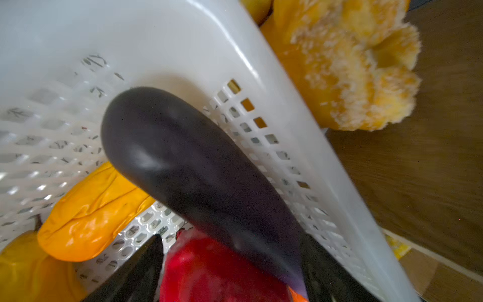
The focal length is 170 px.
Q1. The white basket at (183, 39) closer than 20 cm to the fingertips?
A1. yes

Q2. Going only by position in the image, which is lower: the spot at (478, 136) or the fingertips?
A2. the fingertips

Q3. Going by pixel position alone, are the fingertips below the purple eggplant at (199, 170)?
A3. yes

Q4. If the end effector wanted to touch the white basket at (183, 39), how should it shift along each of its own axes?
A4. left by 2.1 cm, up by 9.4 cm, forward by 2.9 cm

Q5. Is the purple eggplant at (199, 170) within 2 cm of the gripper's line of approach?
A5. no

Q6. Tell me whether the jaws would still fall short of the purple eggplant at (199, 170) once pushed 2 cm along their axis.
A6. no

